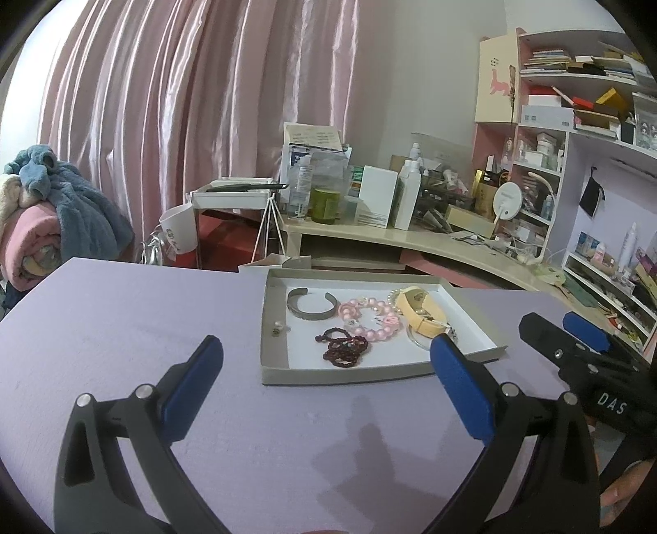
I need to know which of the small stud at (278, 327) and the surface at (450, 134) is farther from the camera. -> It would be the surface at (450, 134).
I need to know which of the surface at (125, 222) and the shallow grey tray at (353, 376) is farther from the camera. -> It would be the surface at (125, 222).
I need to know which of the silver cuff at (312, 306) and the surface at (482, 378) is farther from the camera. -> It would be the silver cuff at (312, 306).
I need to know which of the lilac table at (123, 312) and the surface at (407, 86) is farther from the camera. -> It would be the surface at (407, 86).
I need to know which of the surface at (183, 242) and the surface at (433, 473) is farther from the camera. -> It would be the surface at (183, 242).
